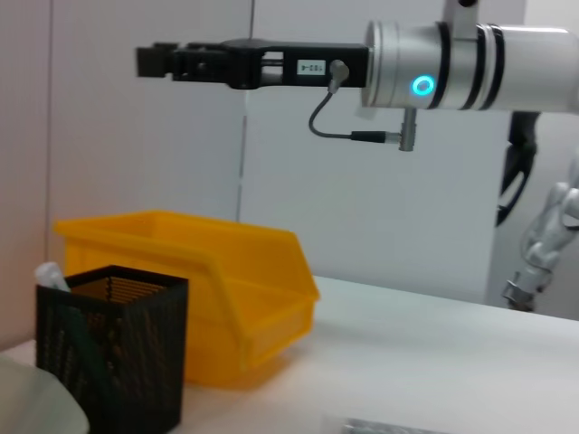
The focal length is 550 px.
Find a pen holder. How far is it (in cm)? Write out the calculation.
Pixel: (111, 334)
Opposite edges: (36, 347), (183, 352)
Span in the image = √((183 - 36)² + (352 - 347)²) = 147 px
True span ≈ 9.6 cm
Distance from the camera = focal length · true span / span in the image = 550 · 9.6 / 147 = 35.9 cm
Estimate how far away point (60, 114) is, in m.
0.550
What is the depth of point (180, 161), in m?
0.745
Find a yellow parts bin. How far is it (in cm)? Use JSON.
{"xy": [254, 294], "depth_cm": 56.8}
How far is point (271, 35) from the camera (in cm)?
86.0
